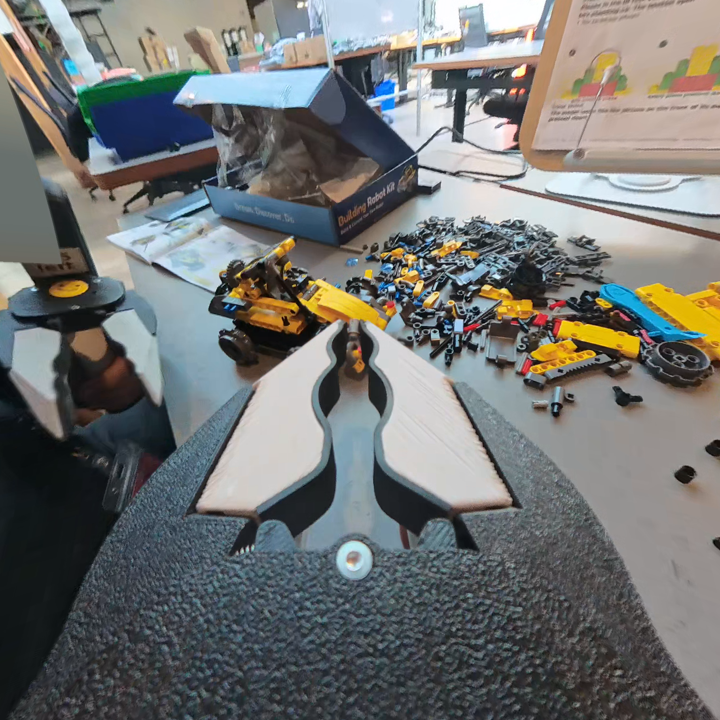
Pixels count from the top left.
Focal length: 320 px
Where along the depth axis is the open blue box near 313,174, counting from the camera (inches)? Approximately 18.6 in.
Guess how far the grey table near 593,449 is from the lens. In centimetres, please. It's 21.4 cm away.
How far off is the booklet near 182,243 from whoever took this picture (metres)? Roughly 0.524 m from the viewpoint.
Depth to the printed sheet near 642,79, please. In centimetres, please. 36.0 cm from the camera.
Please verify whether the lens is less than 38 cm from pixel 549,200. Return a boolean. false
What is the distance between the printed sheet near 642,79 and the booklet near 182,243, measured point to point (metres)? About 0.649 m.
